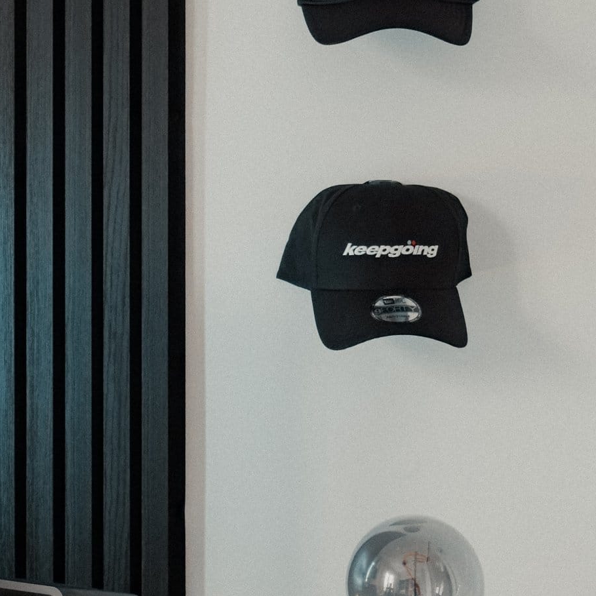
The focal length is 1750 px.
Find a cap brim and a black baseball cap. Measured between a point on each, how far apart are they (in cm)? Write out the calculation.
Cap brim: pixel (389, 18), depth: about 166.7 cm
Black baseball cap: pixel (380, 262), depth: about 165.8 cm
Offset across the image: about 23.3 cm
Depth offset = 166.7 - 165.8 = 0.9 cm
Distance = sqrt(offset across the image^2 + depth offset^2) = sqrt(23.3^2 + 0.9^2) = 23.3 cm
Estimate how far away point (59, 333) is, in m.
1.742
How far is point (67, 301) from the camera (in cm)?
174.0
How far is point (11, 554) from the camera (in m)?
1.733
